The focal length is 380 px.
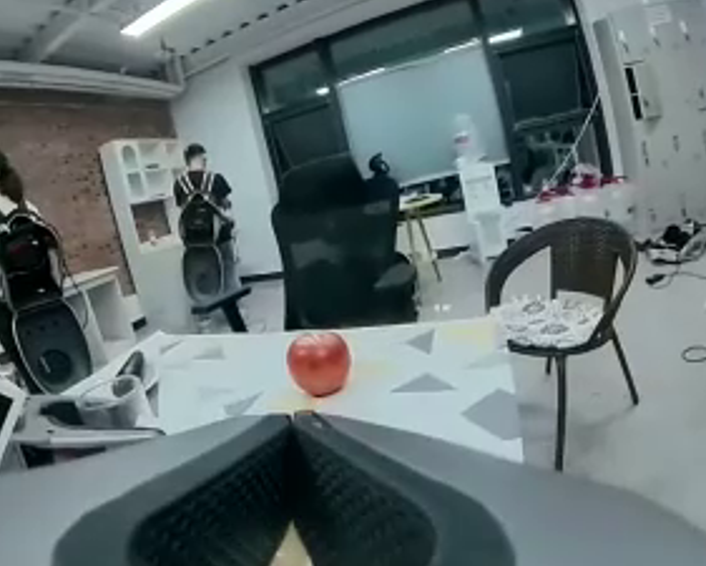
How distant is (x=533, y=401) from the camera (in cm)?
148.8

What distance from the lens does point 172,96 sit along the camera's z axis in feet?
12.793

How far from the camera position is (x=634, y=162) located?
9.120 feet

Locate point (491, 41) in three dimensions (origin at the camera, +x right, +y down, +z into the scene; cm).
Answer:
(146.6, -235.8, 331.3)

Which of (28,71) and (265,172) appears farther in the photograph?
(265,172)

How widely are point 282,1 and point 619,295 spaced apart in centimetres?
382.1

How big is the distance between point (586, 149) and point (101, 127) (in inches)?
194.70

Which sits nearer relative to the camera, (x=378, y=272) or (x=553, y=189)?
(x=378, y=272)

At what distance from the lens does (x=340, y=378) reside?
0.459m

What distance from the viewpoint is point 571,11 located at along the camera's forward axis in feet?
9.843

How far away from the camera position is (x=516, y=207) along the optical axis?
133.14 inches

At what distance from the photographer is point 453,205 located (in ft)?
12.197

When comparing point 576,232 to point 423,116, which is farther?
point 423,116

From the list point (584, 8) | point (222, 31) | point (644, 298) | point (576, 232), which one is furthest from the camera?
point (222, 31)

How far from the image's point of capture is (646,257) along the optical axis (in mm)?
2501

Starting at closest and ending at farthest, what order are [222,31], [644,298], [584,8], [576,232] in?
[576,232] < [644,298] < [584,8] < [222,31]

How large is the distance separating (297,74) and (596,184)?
334.4cm

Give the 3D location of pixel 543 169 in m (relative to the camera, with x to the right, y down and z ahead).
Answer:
(1.938, -1.078, 3.574)

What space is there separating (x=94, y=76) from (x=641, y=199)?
4.953 m

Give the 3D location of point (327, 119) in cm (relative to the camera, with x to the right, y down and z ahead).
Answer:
(-25.1, -182.8, 400.0)

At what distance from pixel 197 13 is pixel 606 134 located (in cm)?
411.1

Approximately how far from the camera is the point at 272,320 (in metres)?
3.056

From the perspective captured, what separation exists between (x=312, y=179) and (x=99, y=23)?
2.892 metres
